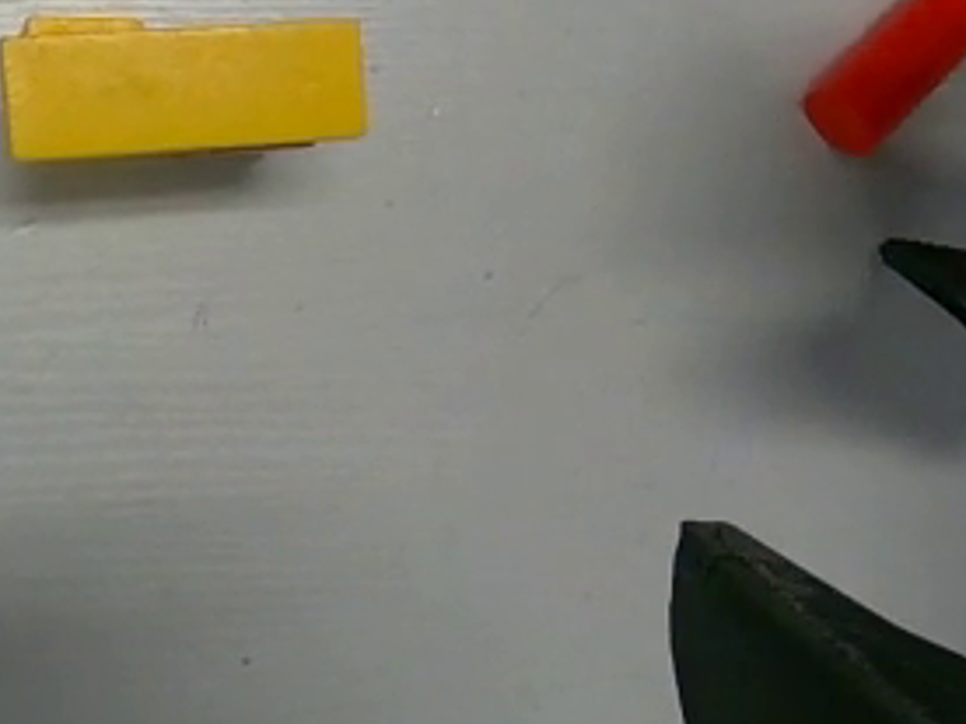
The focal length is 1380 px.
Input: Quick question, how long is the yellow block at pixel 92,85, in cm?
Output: 7.5
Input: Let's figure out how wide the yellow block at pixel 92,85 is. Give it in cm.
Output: 2.5
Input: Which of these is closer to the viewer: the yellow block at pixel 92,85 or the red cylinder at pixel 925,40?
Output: yellow block
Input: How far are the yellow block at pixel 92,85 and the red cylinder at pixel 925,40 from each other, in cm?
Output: 23.6
